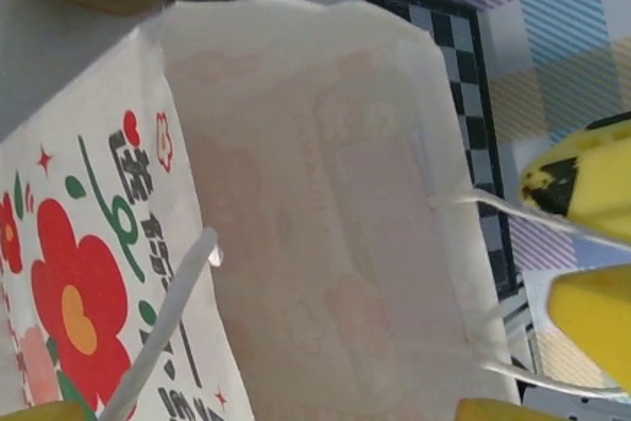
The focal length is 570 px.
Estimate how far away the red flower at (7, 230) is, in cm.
32.4
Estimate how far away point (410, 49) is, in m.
0.216
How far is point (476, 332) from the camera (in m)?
0.230
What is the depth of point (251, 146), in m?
0.314
